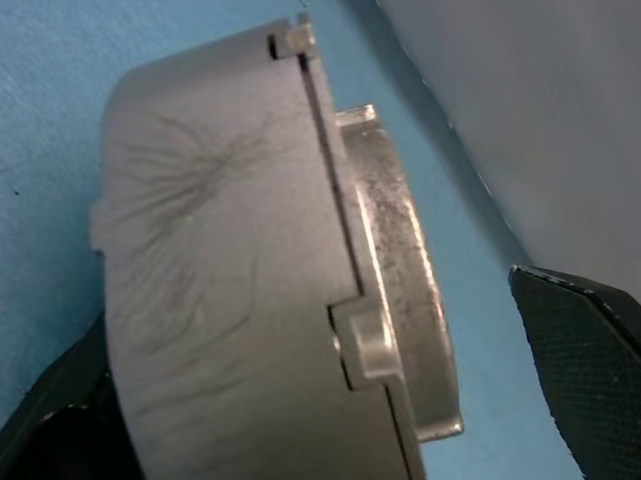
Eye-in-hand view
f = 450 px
Query: Give the 3D distance separating the surface at (x=640, y=334) and the lid @ (x=393, y=266). Tell me briefly.
Result: Around 39 millimetres, point to point.
Query: From the camera, how far is the motor housing @ (x=241, y=275)? Tell me briefly.
Result: 58 millimetres, roughly.
Query: Can you tell if the lid @ (x=393, y=266) is more than 50 millimetres away from the camera? (Y/N)
Result: Y
Query: What's the camera's distance to the surface at (x=640, y=334)? Tell me briefly.
Result: I'd say 66 millimetres.
Query: Report the depth value at the surface at (x=397, y=234). Tell me briefly.
Result: Somewhere near 64 millimetres.
Query: What's the camera's distance to the surface at (x=109, y=380)? Tell me briefly.
Result: About 65 millimetres from the camera.
Query: Which would the camera see as farther away: the surface at (x=174, y=111) or the surface at (x=95, y=41)? Tell me briefly.
Result: The more distant is the surface at (x=95, y=41).
Query: Estimate how far from the lens the surface at (x=188, y=70) is. Tell me briefly.
Result: It's roughly 67 millimetres from the lens.
